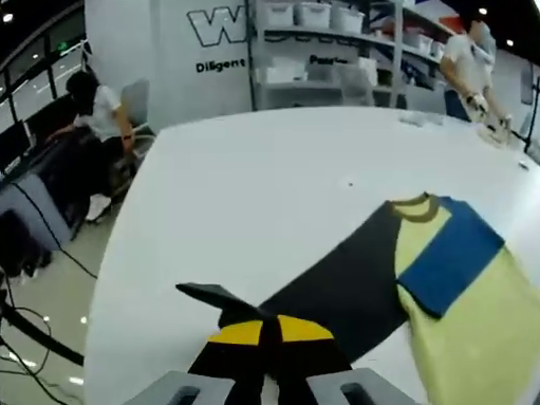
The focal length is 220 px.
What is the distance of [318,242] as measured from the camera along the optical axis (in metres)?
0.320

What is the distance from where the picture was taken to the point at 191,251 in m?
0.316

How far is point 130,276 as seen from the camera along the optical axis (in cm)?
27.7

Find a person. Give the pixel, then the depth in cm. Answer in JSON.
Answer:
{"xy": [99, 117], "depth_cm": 121.1}

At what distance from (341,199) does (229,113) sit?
229.4cm

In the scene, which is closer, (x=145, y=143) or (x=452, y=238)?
(x=452, y=238)

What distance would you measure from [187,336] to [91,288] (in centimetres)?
138.5

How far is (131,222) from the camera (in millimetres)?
374

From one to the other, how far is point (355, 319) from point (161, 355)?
0.229 m

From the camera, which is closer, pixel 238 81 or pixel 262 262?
pixel 262 262

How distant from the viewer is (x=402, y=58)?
2324 millimetres

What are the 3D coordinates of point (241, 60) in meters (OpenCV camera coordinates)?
(-0.303, -1.546, 2.082)

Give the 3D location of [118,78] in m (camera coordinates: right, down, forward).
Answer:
(-1.409, -1.195, 1.521)

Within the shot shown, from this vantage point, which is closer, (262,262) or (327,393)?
(327,393)

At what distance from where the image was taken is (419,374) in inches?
5.87

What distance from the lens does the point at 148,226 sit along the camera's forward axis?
14.24 inches

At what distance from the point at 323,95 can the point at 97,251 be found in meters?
2.727

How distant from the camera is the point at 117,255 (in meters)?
0.309
